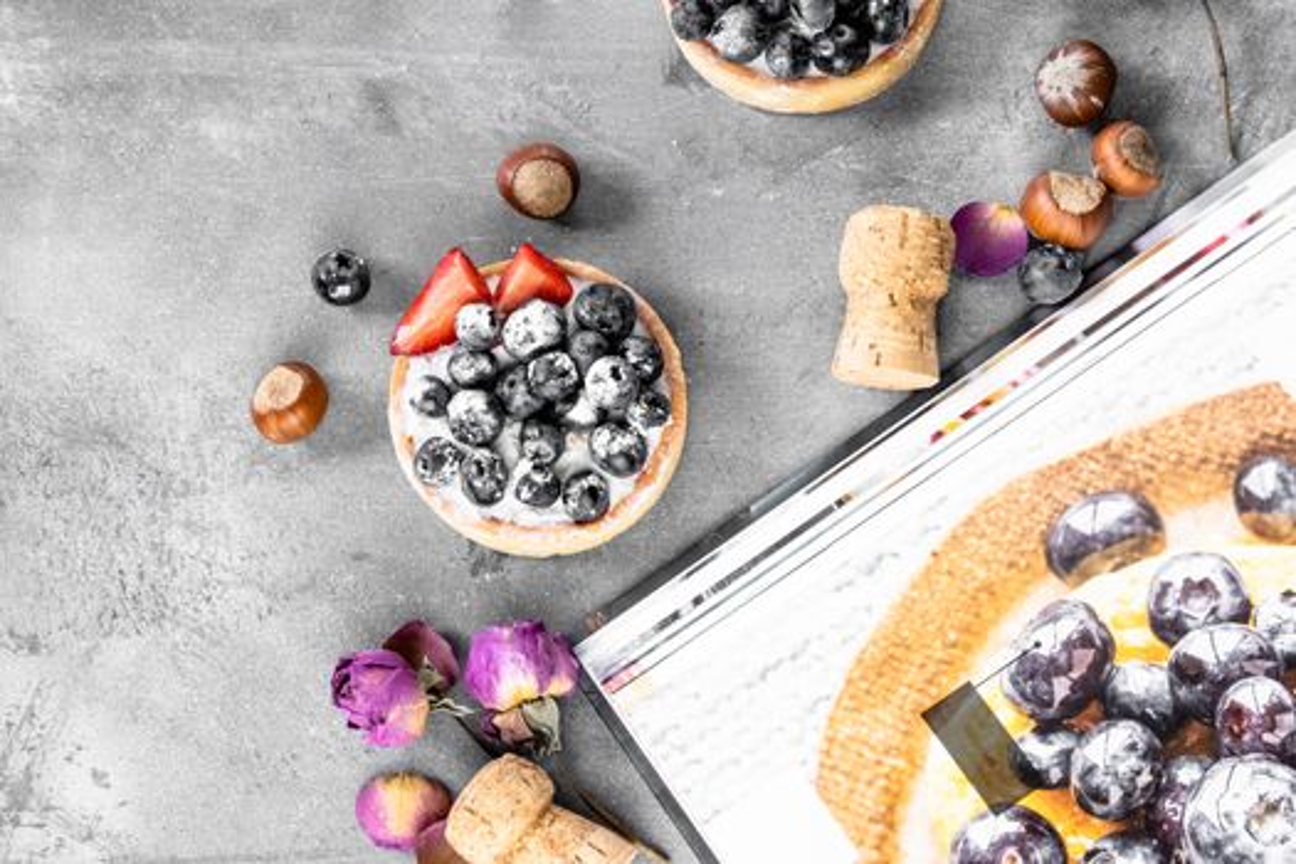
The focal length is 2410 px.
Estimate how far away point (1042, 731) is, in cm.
60.4
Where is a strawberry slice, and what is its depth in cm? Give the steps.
Position in the image: (440, 304)
Endpoints: (401, 354), (470, 260)
Size in the image = sqrt((470 - 401)**2 + (354 - 260)**2) = 117 px
True size ~ 3.1 cm
Depth = focal length * true size / size in the image = 2410 * 3.1 / 117 = 63.9 cm
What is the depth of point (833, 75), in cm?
63.1
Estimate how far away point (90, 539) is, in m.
0.667
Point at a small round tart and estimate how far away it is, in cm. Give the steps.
Position in the image: (576, 445)
Endpoints: (406, 475), (687, 415)
Size in the image = sqrt((687 - 406)**2 + (475 - 415)**2) = 287 px
True size ~ 7.5 cm
Depth = focal length * true size / size in the image = 2410 * 7.5 / 287 = 63.0 cm
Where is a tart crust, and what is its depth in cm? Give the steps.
Position in the image: (564, 531)
Endpoints: (440, 517), (687, 388)
Size in the image = sqrt((687 - 440)**2 + (517 - 388)**2) = 279 px
True size ~ 7.3 cm
Depth = focal length * true size / size in the image = 2410 * 7.3 / 279 = 63.1 cm
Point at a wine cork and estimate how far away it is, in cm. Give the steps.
Position in the image: (892, 297)
Endpoints: (882, 388), (902, 208)
Size in the image = sqrt((902 - 882)**2 + (388 - 208)**2) = 181 px
True size ~ 4.7 cm
Depth = focal length * true size / size in the image = 2410 * 4.7 / 181 = 62.6 cm
